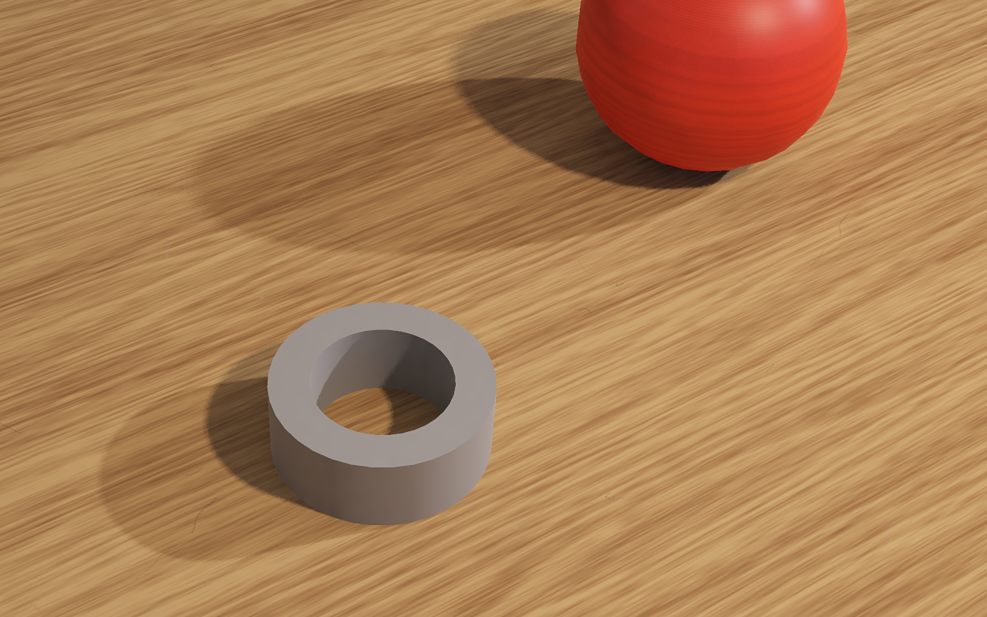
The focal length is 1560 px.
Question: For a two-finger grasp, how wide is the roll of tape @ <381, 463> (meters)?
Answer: 0.048

